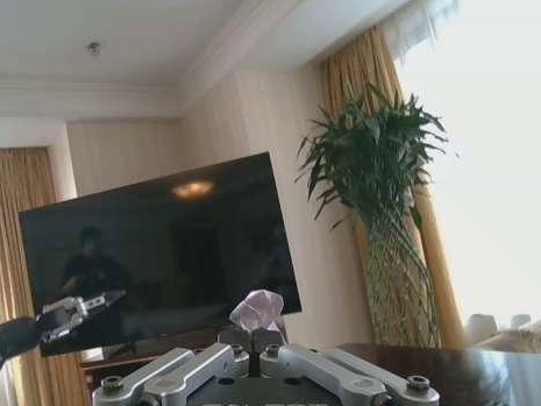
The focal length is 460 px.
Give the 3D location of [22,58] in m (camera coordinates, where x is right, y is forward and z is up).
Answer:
(-1.424, 2.543, 0.833)

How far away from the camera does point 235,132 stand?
9.561 feet

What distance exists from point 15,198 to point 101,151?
2.943 ft

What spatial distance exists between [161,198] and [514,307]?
6.545 feet

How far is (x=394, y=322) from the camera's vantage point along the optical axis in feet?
7.453

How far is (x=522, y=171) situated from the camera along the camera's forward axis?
2415 mm

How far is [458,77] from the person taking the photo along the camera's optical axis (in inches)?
104.70

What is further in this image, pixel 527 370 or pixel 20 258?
pixel 20 258

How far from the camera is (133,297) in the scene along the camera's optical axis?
2433 millimetres

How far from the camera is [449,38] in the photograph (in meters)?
2.689

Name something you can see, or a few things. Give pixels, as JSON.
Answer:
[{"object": "scrap", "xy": [263, 308]}]

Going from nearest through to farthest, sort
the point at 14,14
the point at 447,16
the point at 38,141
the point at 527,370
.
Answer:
1. the point at 527,370
2. the point at 14,14
3. the point at 447,16
4. the point at 38,141

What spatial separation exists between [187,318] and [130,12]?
1672 millimetres

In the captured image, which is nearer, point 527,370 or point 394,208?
point 527,370

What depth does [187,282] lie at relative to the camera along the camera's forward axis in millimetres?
2486

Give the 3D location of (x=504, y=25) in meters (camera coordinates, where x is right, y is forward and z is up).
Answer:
(1.159, 2.445, 0.884)

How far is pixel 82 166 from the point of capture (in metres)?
3.014

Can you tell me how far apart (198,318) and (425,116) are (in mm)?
1522
